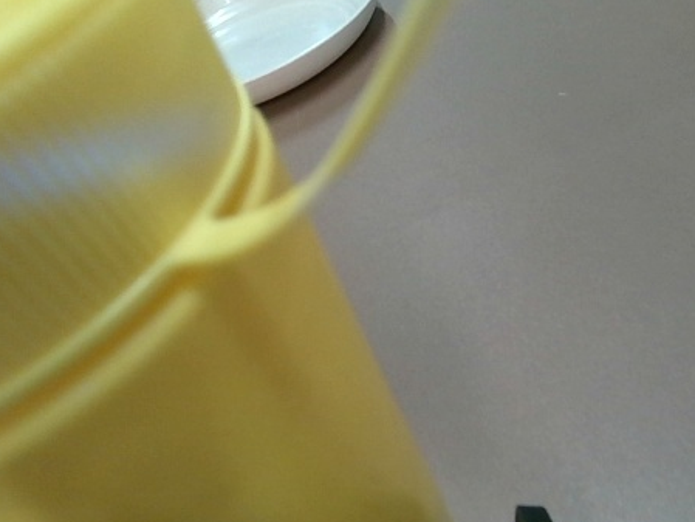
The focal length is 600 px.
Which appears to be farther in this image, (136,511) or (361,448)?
(361,448)

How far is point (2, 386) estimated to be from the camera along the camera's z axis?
0.230 feet

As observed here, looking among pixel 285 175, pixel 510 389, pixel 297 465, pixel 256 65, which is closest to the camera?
pixel 297 465

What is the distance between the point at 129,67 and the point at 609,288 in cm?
17.4

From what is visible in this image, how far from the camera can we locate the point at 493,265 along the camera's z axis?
227 millimetres

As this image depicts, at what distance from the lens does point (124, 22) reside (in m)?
0.079

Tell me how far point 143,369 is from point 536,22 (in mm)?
332

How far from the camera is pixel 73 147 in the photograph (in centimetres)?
7.2

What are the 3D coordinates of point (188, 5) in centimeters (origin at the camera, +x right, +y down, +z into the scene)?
(-2.4, -3.9, 9.5)

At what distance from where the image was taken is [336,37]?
1.212ft

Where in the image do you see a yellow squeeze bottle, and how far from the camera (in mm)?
(118, 329), 75 mm

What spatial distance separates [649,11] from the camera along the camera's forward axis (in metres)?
0.309

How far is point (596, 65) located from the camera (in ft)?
0.959

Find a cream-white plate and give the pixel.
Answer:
(290, 19)

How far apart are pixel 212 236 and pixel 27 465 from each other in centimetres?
3.6

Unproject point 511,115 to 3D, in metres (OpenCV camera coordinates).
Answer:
(0.079, -0.070, 0.289)

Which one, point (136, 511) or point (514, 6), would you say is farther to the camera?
point (514, 6)

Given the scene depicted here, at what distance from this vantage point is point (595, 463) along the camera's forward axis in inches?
6.42
